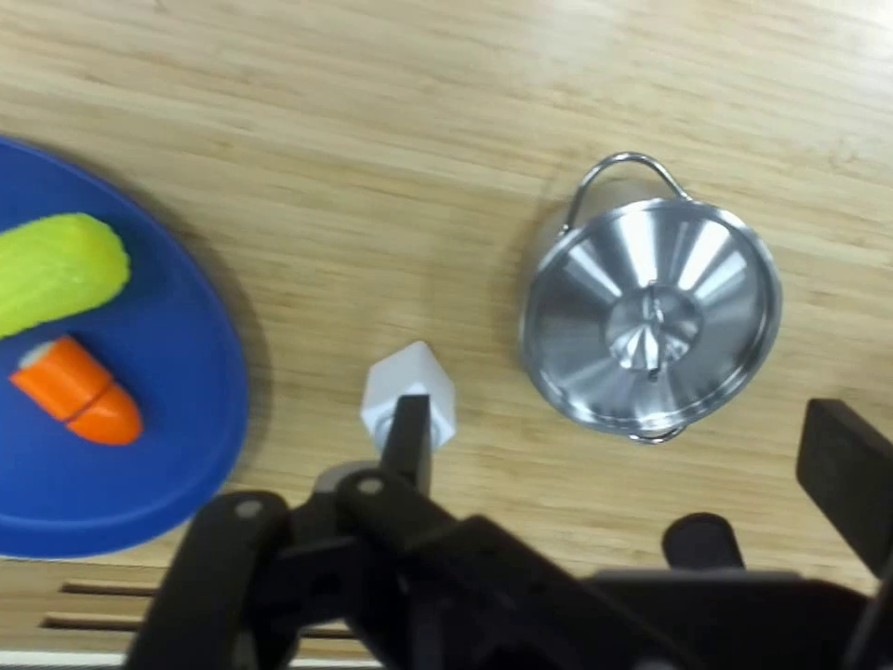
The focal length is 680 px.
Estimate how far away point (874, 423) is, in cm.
42.1
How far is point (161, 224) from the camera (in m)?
0.333
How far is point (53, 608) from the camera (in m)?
0.406
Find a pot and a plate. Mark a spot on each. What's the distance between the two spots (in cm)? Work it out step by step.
Pot: at (653, 296), depth ≈ 30.9 cm
Plate: at (16, 489), depth ≈ 40.6 cm
Gap across the image ≈ 37.3 cm
Depth gap = 40.6 - 30.9 = 9.7 cm
Total distance = √(gap across the image² + depth gap²) = √(37.3² + 9.7²) = 38.5 cm
